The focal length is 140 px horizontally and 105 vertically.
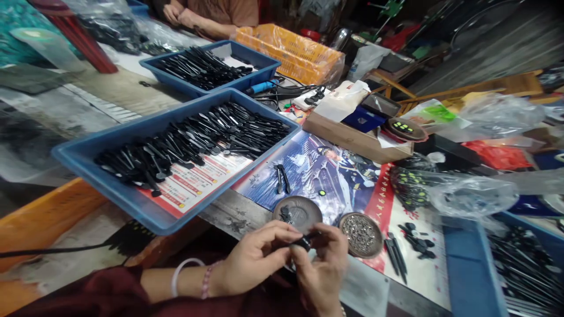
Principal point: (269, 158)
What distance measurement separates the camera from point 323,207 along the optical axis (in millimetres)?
359

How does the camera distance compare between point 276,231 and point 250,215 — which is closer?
point 276,231

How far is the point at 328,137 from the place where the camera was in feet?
1.62

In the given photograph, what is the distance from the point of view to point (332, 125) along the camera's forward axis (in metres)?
0.44

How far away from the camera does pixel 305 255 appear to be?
0.581 ft

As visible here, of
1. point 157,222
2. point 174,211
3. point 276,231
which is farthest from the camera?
point 174,211

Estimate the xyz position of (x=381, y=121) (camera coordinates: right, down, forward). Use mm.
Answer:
(298, -131, 368)

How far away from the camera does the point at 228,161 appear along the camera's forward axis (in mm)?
373

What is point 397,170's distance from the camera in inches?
17.85

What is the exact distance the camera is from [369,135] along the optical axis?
1.367 ft

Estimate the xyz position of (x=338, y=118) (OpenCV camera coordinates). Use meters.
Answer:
(0.201, -0.156, 0.404)

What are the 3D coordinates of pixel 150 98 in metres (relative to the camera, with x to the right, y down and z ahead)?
(-0.383, -0.258, 0.446)

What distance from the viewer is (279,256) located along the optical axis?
0.18 meters

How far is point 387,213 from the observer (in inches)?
15.54

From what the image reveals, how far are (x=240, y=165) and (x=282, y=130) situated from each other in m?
0.18

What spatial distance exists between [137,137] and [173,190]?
191mm

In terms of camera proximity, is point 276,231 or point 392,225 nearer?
point 276,231

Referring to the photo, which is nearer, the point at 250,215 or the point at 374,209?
the point at 250,215

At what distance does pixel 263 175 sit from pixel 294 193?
0.10m

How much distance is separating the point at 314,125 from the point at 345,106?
12.7 centimetres

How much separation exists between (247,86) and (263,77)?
112 millimetres

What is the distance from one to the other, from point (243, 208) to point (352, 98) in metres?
0.45

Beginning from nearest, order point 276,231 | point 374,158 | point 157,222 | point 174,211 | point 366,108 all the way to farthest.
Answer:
point 276,231, point 157,222, point 174,211, point 366,108, point 374,158
